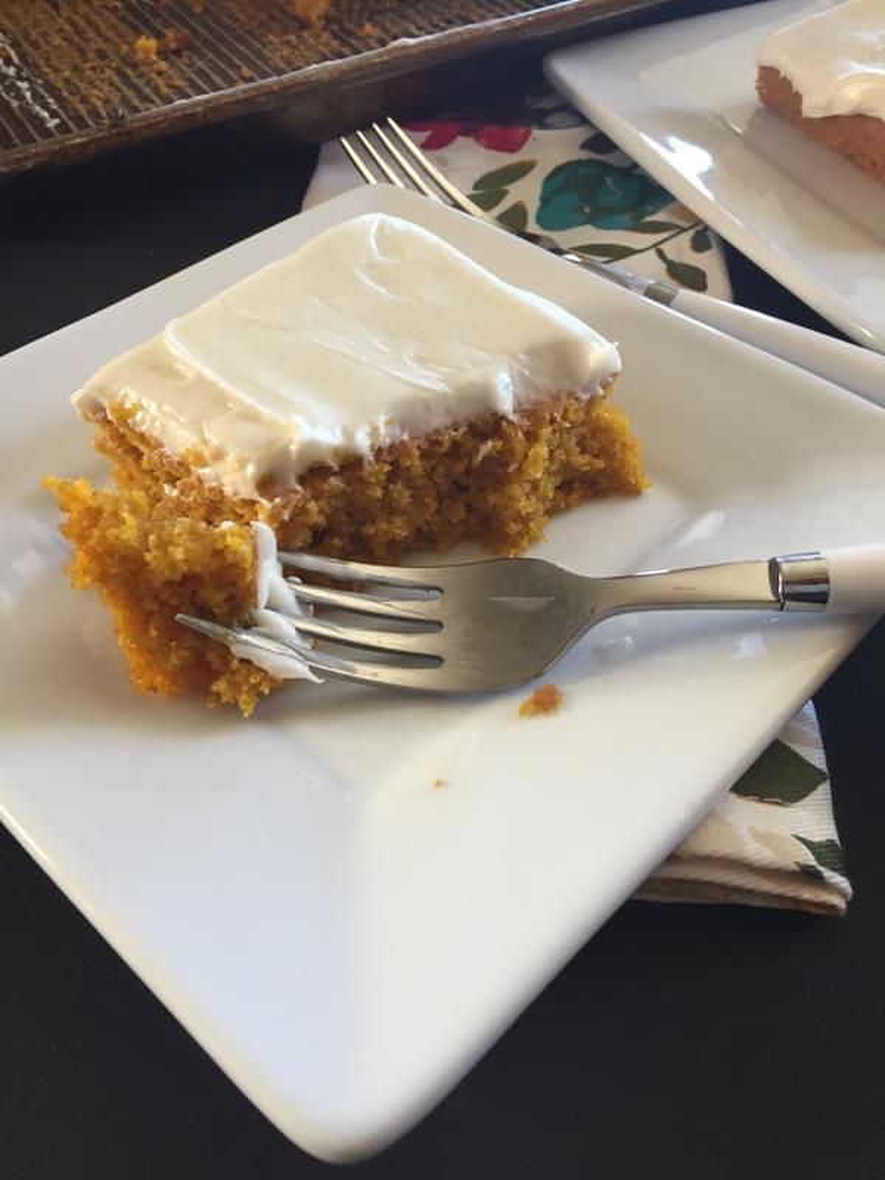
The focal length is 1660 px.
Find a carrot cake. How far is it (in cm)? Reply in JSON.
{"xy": [331, 440], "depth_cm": 26.9}
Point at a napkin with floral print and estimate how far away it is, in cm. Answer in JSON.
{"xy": [658, 245], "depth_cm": 36.2}
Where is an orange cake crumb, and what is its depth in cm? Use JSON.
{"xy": [162, 587], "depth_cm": 25.4}
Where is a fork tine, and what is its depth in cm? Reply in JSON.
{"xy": [323, 658], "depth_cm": 25.8}
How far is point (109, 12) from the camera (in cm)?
42.4
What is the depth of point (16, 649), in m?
0.259
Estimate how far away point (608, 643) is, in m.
0.263
